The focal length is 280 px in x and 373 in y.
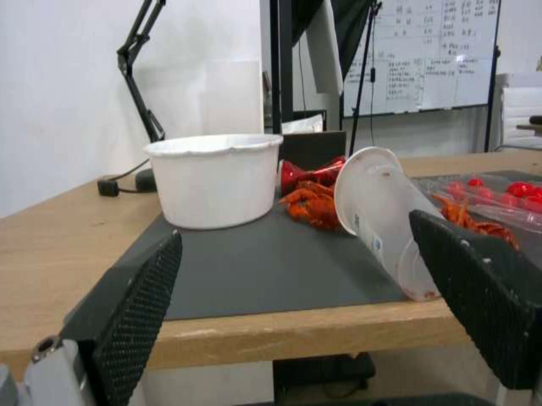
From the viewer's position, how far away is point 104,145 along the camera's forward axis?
818 millimetres

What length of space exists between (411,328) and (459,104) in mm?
3060

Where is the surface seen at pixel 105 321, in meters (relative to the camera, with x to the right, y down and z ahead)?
(-0.042, 0.022, 0.070)

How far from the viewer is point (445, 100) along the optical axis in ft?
8.542

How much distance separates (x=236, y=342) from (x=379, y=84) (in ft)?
8.917

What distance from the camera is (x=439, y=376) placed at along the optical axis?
1.204 meters

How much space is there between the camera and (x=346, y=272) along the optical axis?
10.85 inches

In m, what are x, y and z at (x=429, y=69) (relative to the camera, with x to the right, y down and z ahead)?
(1.470, -0.951, 2.532)

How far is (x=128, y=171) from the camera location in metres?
0.833

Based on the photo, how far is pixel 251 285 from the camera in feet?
0.870

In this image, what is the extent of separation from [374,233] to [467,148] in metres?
3.331

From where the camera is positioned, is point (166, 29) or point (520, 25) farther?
point (520, 25)

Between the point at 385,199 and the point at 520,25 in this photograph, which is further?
the point at 520,25

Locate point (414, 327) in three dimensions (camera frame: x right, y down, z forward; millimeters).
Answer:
(110, 70, 209)

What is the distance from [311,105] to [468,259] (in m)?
2.805

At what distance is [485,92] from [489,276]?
3.324m

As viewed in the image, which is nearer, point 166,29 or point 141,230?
point 141,230

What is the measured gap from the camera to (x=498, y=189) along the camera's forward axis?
0.420 m

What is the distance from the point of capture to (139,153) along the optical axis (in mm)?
825

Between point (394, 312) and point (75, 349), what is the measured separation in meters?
0.215

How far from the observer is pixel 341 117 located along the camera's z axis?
2601 millimetres

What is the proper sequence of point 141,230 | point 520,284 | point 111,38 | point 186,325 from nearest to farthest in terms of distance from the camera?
point 520,284
point 186,325
point 141,230
point 111,38

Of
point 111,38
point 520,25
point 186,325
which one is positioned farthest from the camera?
point 520,25
